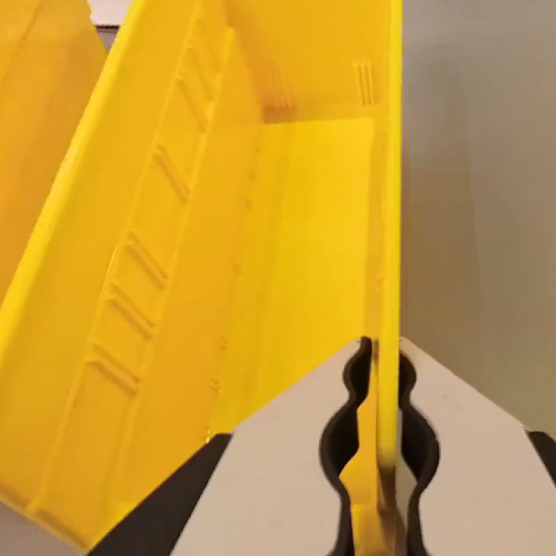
[INFO] depth separation the surface at (350,427) to the surface at (296,57): 8.6 inches.
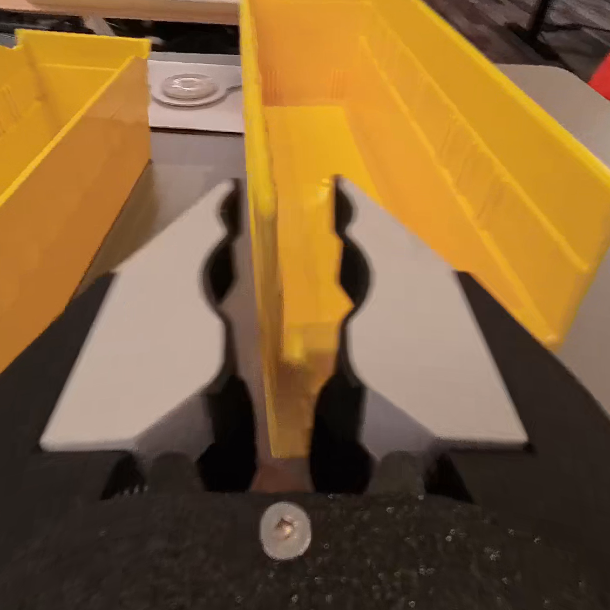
[INFO] depth separation the surface at (170,271) to the surface at (348,100): 10.0 inches.
